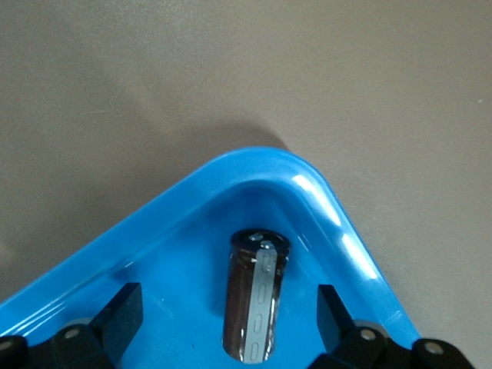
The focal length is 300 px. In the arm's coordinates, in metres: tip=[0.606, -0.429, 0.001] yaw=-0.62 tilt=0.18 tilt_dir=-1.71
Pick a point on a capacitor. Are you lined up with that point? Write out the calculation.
Capacitor: at (256, 297)
Going straight down, the gripper lands at: (229, 300)
Gap right in the image ≈ 0.012 m
Gap up in the image ≈ 0.019 m
Image right, in the arm's axes = (cos(yaw), sin(yaw)) = (cos(-0.62), sin(-0.62)) = (0.814, -0.581)
Image up, in the arm's axes = (-sin(yaw), cos(yaw)) = (0.581, 0.814)
Move = gap right * image right + gap up * image up = 0.012 * (0.814, -0.581) + 0.019 * (0.581, 0.814) = (0.021, 0.008) m
Target = tip + move = (0.606, -0.429) + (0.021, 0.008) = (0.627, -0.421) m
Distance to move = sqrt(0.021^2 + 0.008^2) = 0.022 m
Lined up (within 0.02 m)? 0.022 >= 0.02, so no
